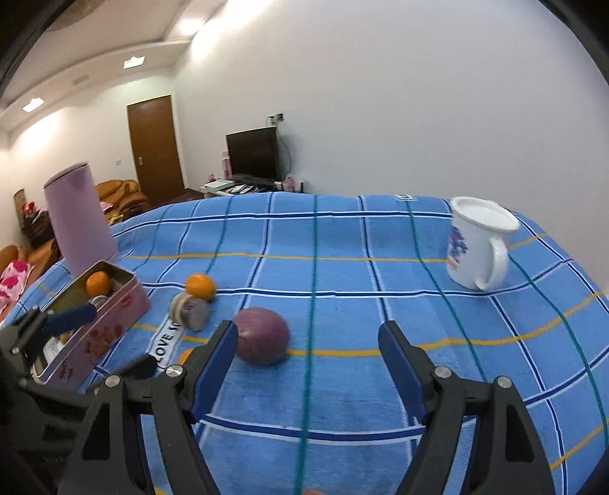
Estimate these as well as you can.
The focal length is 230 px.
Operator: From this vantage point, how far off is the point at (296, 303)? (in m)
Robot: 0.252 meters.
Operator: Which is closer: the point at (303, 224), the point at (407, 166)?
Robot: The point at (303, 224).
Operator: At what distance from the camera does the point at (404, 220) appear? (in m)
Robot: 0.334 meters.
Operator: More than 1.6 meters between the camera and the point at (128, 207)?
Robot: Yep.
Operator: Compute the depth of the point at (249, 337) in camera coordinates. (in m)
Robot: 0.163 meters.
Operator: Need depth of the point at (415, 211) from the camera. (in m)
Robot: 0.338 meters.
